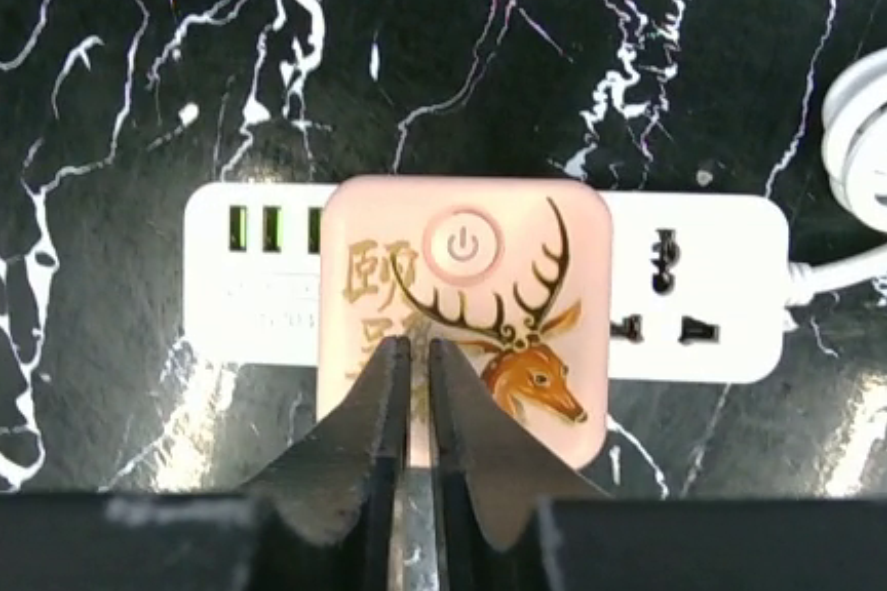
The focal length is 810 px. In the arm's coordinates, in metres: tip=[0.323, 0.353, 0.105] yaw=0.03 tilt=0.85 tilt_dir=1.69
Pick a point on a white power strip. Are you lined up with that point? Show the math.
White power strip: at (697, 288)
Spot straight below the gripper: (417, 359)
Offset right in the image: about 0.064 m
Offset up in the image: about 0.009 m
Image right, in the arm's axes = (cos(yaw), sin(yaw)) = (cos(0.03), sin(0.03)) = (1.000, 0.030)
Image up, in the arm's axes = (-sin(yaw), cos(yaw)) = (-0.030, 1.000)
Move = offset right * image right + offset up * image up = 0.064 * (1.000, 0.030) + 0.009 * (-0.030, 1.000) = (0.064, 0.011) m
Goal = tip + move = (0.323, 0.353) + (0.064, 0.011) = (0.387, 0.364) m
Length of the move = sqrt(0.064^2 + 0.011^2) = 0.065 m
Lined up (within 0.02 m)? 0.065 >= 0.02, so no
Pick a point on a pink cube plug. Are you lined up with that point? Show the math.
Pink cube plug: at (471, 267)
Spot straight below the gripper: (417, 359)
Offset right in the image: about 0.010 m
Offset up in the image: about 0.017 m
Image right, in the arm's axes = (cos(yaw), sin(yaw)) = (cos(0.03), sin(0.03)) = (1.000, 0.030)
Image up, in the arm's axes = (-sin(yaw), cos(yaw)) = (-0.030, 1.000)
Move = offset right * image right + offset up * image up = 0.010 * (1.000, 0.030) + 0.017 * (-0.030, 1.000) = (0.009, 0.017) m
Goal = tip + move = (0.323, 0.353) + (0.009, 0.017) = (0.332, 0.370) m
Length of the move = sqrt(0.009^2 + 0.017^2) = 0.019 m
Lined up (within 0.02 m)? 0.019 < 0.02, so yes
